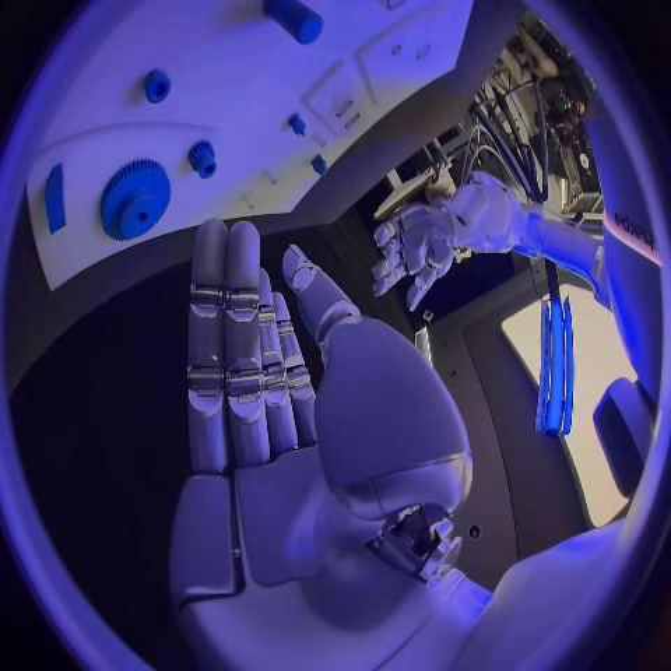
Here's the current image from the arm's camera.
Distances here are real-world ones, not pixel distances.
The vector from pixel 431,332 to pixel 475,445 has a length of 185 centimetres.
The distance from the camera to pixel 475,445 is 122 centimetres.
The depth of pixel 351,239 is 188 centimetres.
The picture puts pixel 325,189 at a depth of 39 centimetres.
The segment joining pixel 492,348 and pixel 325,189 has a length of 239 centimetres.
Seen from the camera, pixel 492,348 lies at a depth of 175 centimetres.
